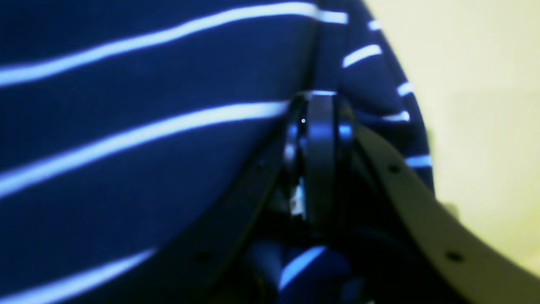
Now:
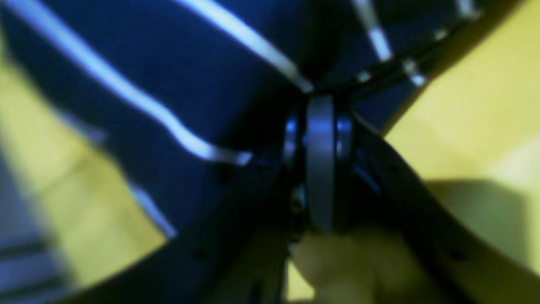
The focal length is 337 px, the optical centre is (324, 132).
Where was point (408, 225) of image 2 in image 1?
on the gripper
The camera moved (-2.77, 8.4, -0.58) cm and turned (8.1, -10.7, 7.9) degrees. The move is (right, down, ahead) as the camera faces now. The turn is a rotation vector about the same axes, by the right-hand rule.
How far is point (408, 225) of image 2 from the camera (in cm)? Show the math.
Same point in image 1: it moves with the camera, so can't triangulate
Depth by eye ≈ 6.5 cm
